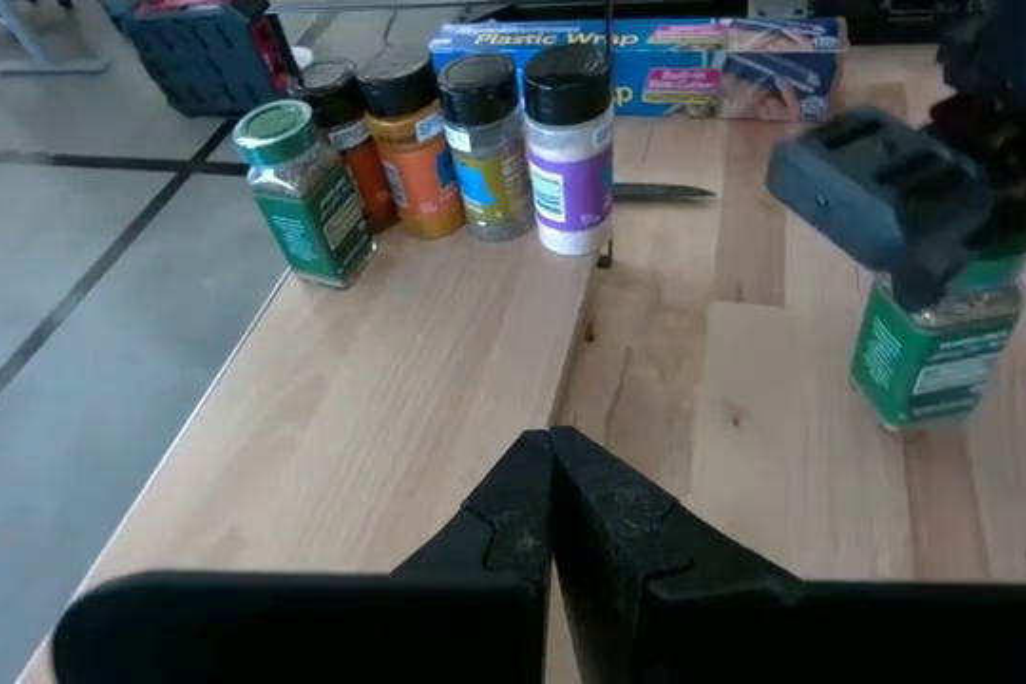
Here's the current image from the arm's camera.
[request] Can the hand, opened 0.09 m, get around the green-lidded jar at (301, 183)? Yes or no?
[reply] Yes.
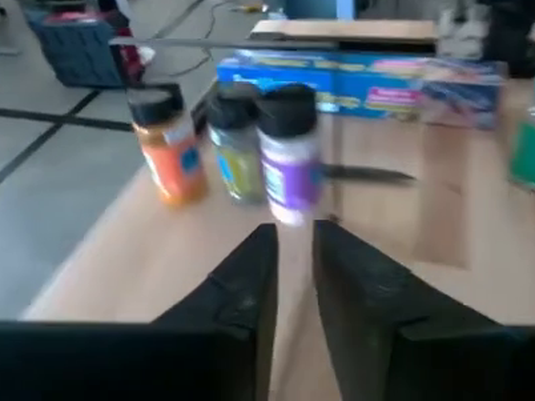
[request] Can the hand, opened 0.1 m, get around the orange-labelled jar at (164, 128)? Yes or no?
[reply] Yes.
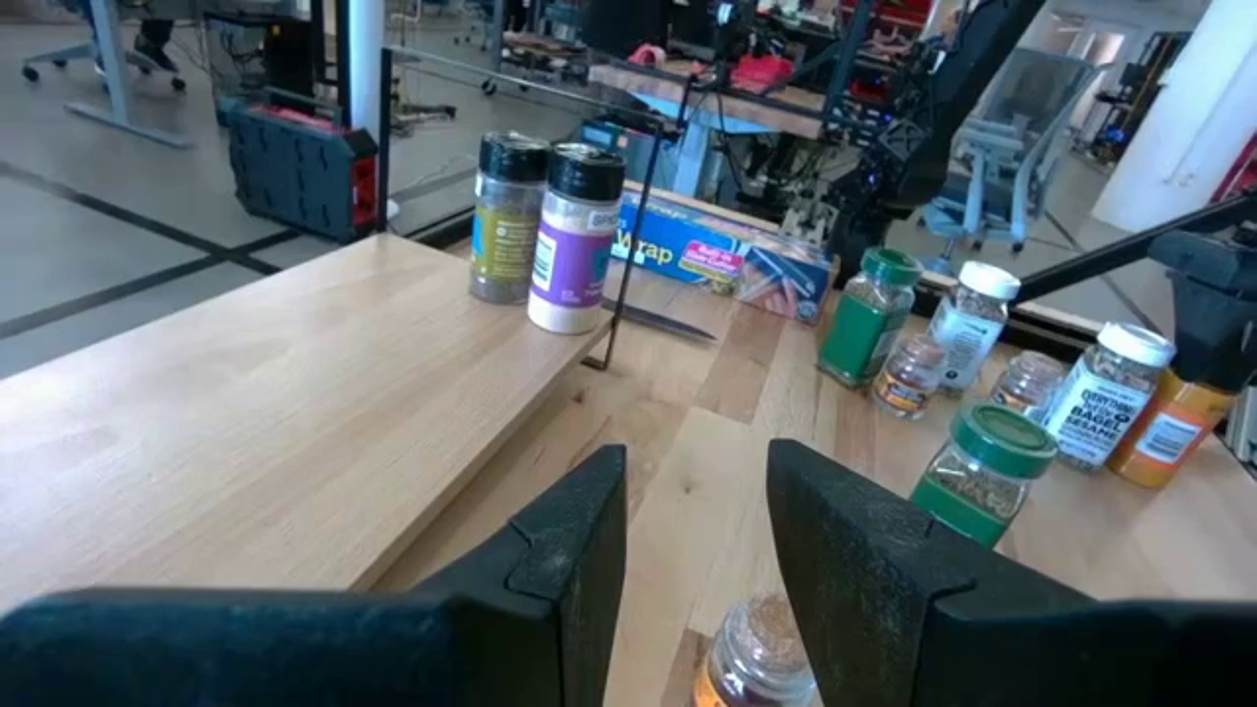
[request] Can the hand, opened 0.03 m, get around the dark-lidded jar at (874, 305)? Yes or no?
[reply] No.
